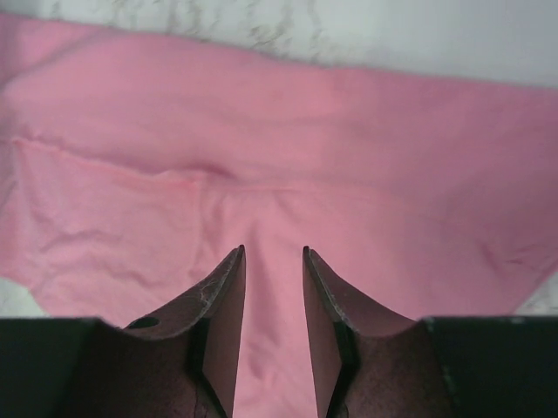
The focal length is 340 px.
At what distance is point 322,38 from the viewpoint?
211mm

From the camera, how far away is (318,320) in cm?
9.8

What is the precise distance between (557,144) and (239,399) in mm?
284

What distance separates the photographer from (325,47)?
0.692 feet

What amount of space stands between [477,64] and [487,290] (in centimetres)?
12.2

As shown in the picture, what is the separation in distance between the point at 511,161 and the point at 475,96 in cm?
3.9

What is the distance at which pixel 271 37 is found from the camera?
22.6 cm

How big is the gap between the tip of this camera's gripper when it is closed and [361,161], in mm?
96

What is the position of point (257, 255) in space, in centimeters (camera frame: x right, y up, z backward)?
(-1.5, -3.4, -25.7)

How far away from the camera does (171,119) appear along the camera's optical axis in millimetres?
278

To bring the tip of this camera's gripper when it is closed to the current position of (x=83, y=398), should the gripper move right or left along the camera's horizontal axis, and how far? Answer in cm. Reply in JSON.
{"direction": "left", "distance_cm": 1.7}

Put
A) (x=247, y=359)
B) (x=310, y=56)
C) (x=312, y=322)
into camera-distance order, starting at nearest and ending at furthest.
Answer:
(x=312, y=322) → (x=310, y=56) → (x=247, y=359)

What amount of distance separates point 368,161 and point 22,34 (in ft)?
1.284

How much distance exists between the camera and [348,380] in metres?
0.061

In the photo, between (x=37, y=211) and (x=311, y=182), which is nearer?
(x=311, y=182)

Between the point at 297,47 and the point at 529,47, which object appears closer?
the point at 529,47

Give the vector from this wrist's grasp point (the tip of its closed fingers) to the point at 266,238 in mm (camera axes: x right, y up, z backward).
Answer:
(-6, 0, -102)

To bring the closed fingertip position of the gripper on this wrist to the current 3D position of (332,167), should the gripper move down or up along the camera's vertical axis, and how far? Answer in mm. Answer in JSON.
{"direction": "up", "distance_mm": 48}

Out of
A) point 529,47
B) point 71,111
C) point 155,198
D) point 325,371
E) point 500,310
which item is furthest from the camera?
point 71,111

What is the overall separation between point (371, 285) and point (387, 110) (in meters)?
0.109

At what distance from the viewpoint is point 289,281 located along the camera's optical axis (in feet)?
0.811

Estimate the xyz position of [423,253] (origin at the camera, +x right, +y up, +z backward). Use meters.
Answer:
(0.086, -0.026, -0.201)

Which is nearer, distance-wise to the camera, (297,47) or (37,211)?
(297,47)

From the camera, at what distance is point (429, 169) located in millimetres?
193

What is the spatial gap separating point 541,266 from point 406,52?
13.5cm

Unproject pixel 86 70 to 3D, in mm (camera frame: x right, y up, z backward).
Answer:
(-180, 131, -318)

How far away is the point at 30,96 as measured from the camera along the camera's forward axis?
36.7 centimetres
